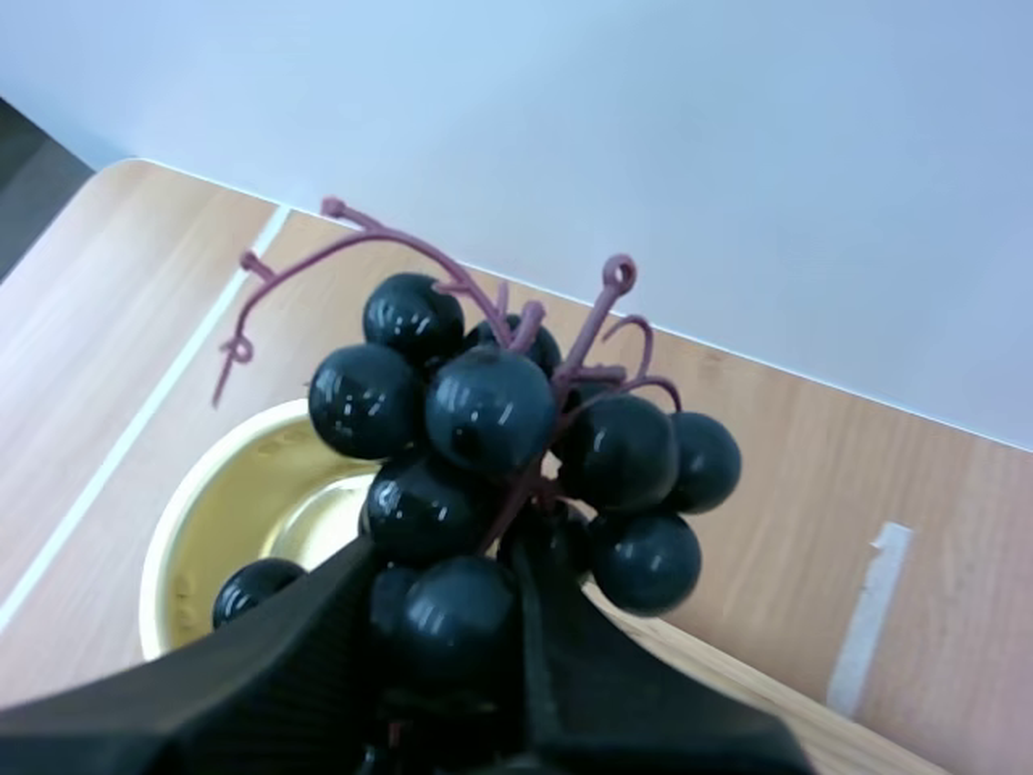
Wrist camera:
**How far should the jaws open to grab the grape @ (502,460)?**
2.2 centimetres

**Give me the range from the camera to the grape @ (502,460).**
10.5 centimetres

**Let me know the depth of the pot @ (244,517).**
33.8 centimetres

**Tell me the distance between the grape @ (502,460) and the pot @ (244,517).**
28.1 centimetres

